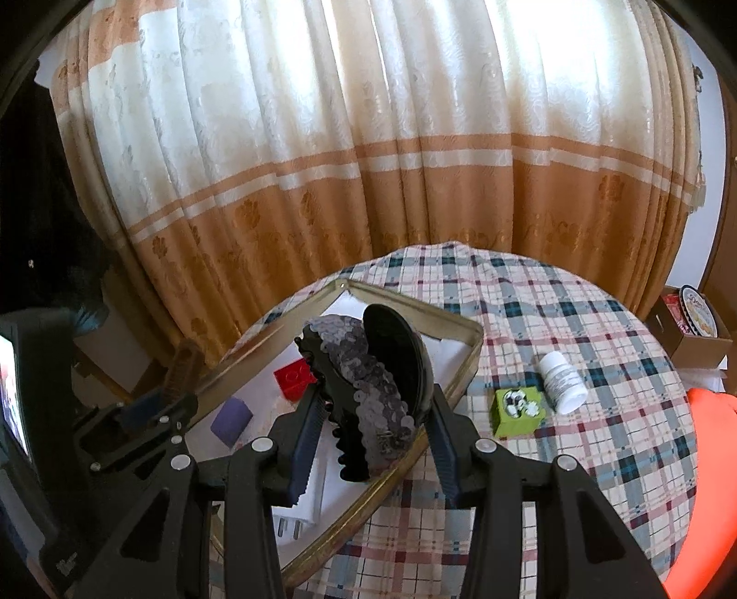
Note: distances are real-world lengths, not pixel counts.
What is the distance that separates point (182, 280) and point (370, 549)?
97.6 centimetres

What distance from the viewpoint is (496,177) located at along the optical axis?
463 millimetres

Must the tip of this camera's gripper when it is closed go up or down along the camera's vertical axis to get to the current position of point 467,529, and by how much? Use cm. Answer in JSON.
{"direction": "down", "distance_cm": 12.2}

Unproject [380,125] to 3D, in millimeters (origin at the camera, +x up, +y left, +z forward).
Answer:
(381, -18, 470)

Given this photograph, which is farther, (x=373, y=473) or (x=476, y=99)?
(x=476, y=99)

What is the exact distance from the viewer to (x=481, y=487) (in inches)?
2.50

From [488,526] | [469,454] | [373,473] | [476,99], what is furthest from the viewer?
[476,99]

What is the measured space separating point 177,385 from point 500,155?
23.05 inches

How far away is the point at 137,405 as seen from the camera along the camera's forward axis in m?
0.145

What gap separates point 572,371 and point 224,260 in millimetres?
854

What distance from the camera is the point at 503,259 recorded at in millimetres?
405

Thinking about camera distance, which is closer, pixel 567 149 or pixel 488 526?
pixel 488 526

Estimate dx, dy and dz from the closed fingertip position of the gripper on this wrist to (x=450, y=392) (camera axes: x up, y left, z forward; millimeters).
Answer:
(-22, -60, 80)

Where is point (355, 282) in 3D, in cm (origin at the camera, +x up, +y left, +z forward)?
(4.3, 1.9, 34.7)

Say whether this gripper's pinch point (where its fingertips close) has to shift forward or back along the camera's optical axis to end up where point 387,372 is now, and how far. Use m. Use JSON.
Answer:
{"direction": "back", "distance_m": 0.019}

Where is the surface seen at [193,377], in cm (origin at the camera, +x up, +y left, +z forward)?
(-4.7, 14.0, 18.9)

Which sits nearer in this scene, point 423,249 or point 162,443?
point 162,443

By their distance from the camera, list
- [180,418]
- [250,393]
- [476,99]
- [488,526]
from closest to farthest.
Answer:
[488,526], [180,418], [250,393], [476,99]

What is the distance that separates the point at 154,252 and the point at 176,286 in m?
0.152

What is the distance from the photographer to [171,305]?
2.843ft

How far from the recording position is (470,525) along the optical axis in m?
0.161

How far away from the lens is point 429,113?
0.425 m

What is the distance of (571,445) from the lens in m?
0.186

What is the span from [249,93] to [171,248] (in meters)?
0.551

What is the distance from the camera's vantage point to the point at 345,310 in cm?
35.5

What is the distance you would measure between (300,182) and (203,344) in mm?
788

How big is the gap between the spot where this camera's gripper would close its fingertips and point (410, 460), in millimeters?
94
